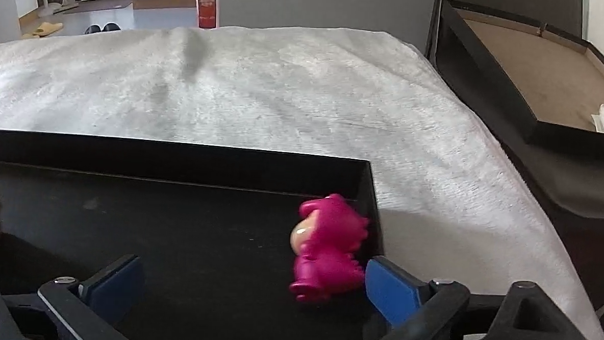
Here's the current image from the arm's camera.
[request] Wider than 0.06 metres? I mean the doll head figurine at pixel (331, 233).
Options: Yes | No
[reply] No
[request] How far is the doll head figurine at pixel (331, 233) from the black tray at pixel (209, 219)?
Options: 0.168 metres | 0.037 metres | 0.079 metres | 0.358 metres
[reply] 0.079 metres
[request] Need the closer of the doll head figurine at pixel (331, 233) and the black tray at pixel (209, 219) to the camera.
Options: the doll head figurine | the black tray
[reply] the doll head figurine
